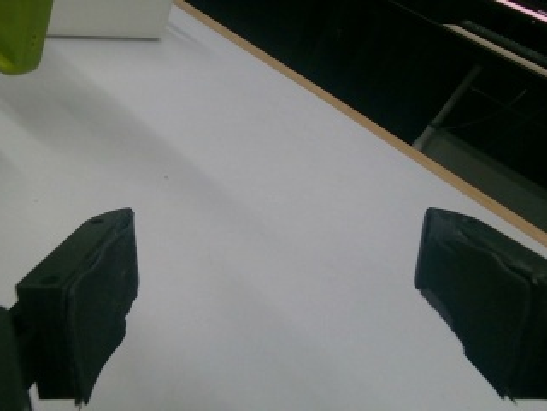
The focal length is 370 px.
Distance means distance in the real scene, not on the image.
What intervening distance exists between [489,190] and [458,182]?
1.33 meters

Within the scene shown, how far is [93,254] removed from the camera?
2.77 inches

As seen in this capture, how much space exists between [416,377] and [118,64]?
0.34 metres

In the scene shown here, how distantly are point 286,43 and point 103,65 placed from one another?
1330 mm

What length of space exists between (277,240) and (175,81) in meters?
0.21

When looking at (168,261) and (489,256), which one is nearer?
(489,256)

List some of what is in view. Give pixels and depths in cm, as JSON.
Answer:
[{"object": "green case", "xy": [2, 29], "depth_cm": 18.2}]

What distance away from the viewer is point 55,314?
0.194ft

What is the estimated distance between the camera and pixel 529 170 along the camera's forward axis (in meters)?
1.67

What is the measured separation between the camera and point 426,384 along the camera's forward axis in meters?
0.20

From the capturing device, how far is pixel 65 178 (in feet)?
0.68

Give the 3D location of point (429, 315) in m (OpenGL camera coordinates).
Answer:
(0.099, -0.071, -0.246)

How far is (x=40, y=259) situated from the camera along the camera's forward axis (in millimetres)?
165

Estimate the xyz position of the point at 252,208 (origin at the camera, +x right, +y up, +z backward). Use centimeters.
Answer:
(-1.5, -0.2, -25.6)

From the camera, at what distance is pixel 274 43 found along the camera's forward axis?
154.0 cm

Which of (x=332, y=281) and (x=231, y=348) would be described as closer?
(x=231, y=348)

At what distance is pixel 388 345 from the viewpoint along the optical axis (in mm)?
214

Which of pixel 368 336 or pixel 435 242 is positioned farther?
pixel 368 336
